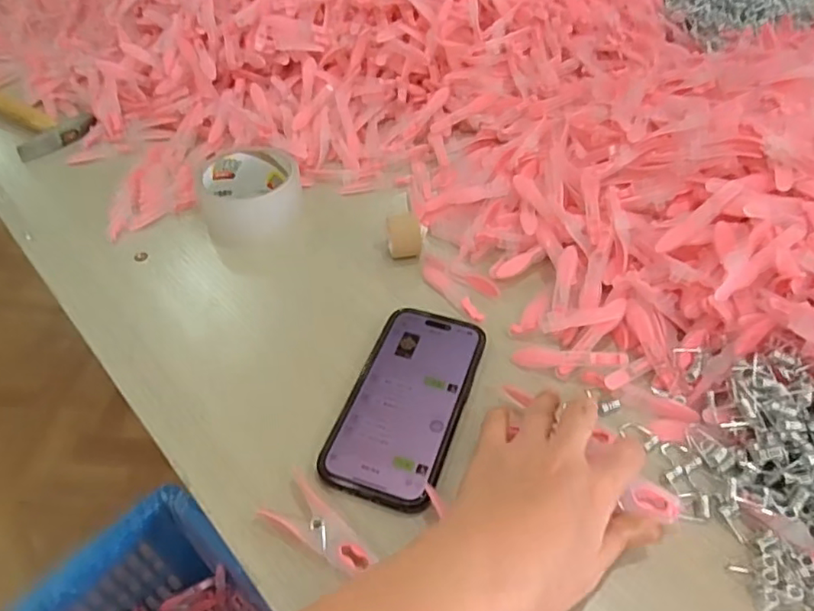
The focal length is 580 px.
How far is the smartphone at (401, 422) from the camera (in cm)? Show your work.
Edges: (435, 313), (368, 500)
Real size across the line of sight: about 13.6 cm
Size in the image = sqrt((435 - 368)^2 + (500 - 313)^2) = 199 px
Distance = focal length * real size / size in the image = 580 * 13.6 / 199 = 39.6 cm
